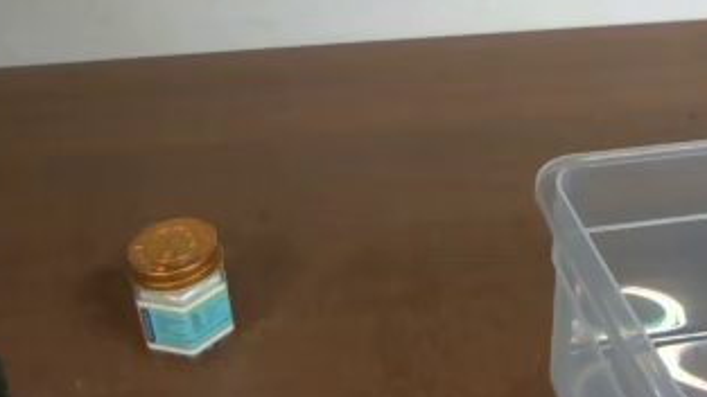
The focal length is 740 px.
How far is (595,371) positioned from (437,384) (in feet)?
0.291

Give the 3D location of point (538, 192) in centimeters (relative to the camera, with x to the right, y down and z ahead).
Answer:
(6.7, -0.2, 26.3)

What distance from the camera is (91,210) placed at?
43.4 centimetres

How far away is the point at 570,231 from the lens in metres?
0.240

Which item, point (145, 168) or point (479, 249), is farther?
point (145, 168)

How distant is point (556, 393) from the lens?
307mm

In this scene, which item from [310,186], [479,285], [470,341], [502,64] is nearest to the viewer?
[470,341]

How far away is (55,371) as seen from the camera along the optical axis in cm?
33.3

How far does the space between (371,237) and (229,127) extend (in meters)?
0.162

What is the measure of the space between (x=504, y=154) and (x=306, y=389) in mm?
213

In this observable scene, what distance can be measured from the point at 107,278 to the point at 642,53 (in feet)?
1.432

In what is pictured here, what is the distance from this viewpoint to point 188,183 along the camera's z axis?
17.79 inches

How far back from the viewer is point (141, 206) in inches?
17.07

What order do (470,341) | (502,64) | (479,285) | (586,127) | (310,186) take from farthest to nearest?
(502,64) → (586,127) → (310,186) → (479,285) → (470,341)

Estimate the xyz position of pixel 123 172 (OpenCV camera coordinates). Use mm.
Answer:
(-144, -17, 465)

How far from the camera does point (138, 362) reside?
0.334 m

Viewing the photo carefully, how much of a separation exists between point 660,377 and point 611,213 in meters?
0.101

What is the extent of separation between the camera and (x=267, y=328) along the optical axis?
13.71 inches

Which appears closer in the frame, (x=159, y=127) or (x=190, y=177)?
(x=190, y=177)

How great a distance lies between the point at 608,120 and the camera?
1.605ft

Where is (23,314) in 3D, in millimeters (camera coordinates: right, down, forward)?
(-159, 55, 365)

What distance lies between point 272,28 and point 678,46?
337 mm

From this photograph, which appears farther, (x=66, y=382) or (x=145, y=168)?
(x=145, y=168)
